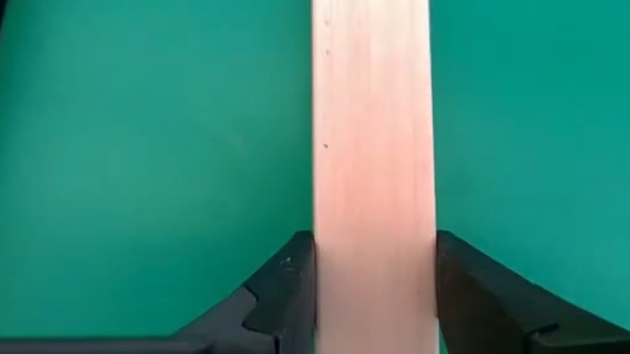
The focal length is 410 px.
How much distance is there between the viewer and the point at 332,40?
4.07 inches

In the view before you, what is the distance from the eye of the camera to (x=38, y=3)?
0.117m

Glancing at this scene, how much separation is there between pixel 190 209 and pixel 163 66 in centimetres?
4.0

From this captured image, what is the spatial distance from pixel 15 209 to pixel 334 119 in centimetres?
8.9

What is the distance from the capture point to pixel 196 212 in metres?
0.115

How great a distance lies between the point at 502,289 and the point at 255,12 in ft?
0.317

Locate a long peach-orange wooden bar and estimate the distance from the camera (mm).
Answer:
(376, 168), 99 mm

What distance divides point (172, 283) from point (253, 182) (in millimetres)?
35

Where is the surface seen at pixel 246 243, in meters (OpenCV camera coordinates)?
(-0.019, 0.019, 0.115)

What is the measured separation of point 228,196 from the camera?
4.55 inches

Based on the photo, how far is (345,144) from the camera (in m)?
0.100

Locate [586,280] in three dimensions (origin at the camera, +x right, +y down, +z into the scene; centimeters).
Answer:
(8.1, 3.1, 11.8)

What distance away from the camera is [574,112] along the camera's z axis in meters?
0.121

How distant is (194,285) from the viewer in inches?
4.48

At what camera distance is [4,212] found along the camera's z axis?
0.113 meters
